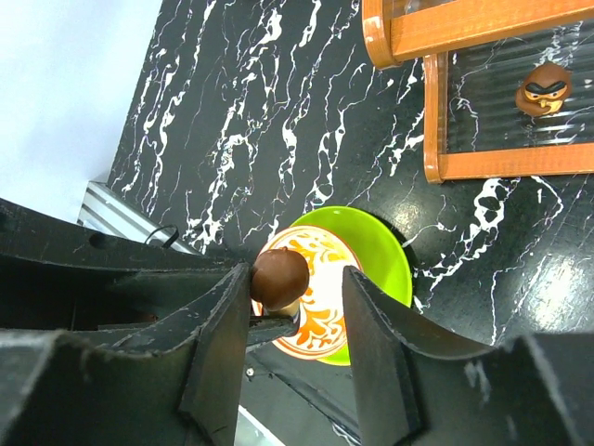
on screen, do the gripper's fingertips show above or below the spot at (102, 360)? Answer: above
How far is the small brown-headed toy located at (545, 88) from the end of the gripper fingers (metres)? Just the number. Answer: 0.206
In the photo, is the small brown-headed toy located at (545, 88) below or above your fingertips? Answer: above
